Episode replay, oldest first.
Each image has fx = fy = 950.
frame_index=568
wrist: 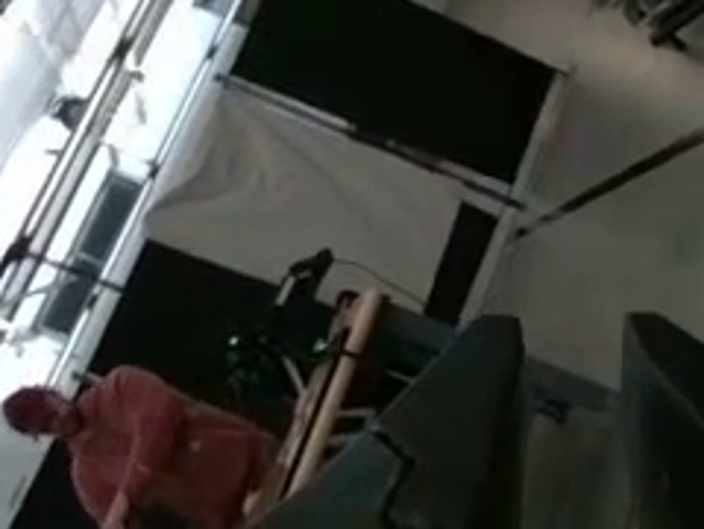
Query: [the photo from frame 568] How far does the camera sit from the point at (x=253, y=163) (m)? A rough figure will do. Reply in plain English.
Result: 4.9 m from the camera.
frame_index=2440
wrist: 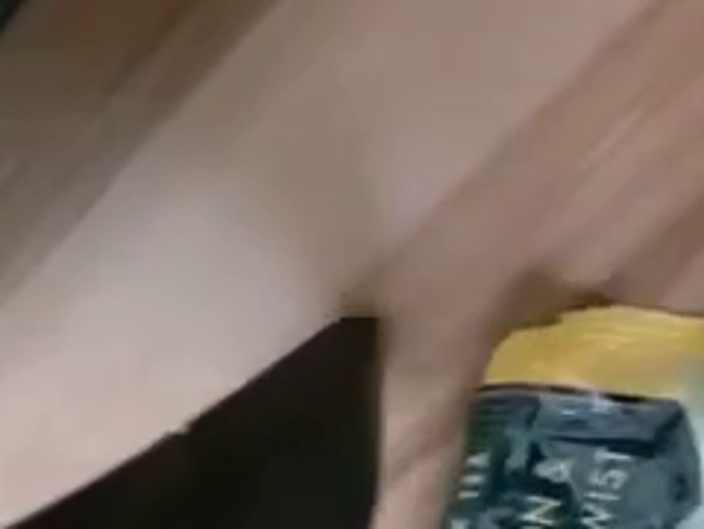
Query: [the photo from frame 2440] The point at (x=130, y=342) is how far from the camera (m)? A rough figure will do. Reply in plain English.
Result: I'd estimate 0.1 m.
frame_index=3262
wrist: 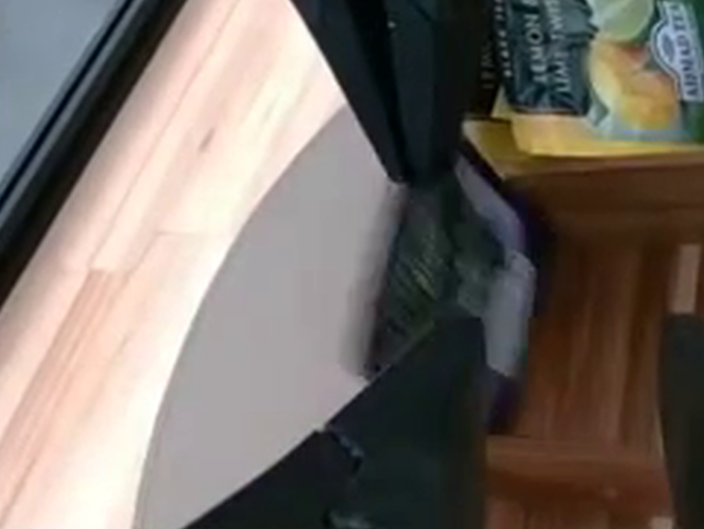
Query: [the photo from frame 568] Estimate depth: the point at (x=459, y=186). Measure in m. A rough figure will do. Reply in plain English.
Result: Looks like 4.9 m.
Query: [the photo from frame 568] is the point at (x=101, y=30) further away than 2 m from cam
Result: yes
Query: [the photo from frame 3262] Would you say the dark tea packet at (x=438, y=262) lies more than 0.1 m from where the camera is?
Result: yes
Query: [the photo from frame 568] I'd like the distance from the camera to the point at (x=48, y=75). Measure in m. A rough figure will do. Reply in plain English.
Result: Roughly 5.1 m from the viewpoint.
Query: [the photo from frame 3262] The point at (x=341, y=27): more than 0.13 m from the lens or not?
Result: yes
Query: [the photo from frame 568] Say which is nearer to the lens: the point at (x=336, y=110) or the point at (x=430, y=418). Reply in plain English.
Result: The point at (x=430, y=418), I think.
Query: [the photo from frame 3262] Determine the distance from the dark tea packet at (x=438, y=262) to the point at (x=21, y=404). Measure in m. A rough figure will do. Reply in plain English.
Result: I'd say 0.2 m.
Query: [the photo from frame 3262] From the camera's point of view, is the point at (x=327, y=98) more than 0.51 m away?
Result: no
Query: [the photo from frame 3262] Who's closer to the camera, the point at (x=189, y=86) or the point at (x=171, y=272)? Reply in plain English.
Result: the point at (x=171, y=272)
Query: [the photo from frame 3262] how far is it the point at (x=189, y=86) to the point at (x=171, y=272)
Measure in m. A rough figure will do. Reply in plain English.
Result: roughly 0.1 m
